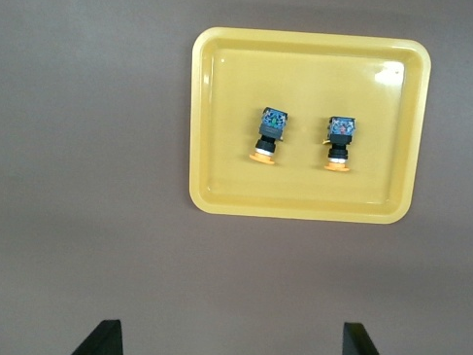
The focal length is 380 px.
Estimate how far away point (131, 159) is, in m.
0.579
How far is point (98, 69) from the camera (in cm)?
55.0
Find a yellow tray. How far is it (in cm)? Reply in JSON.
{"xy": [313, 76], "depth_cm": 55.0}
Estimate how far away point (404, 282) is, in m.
0.616
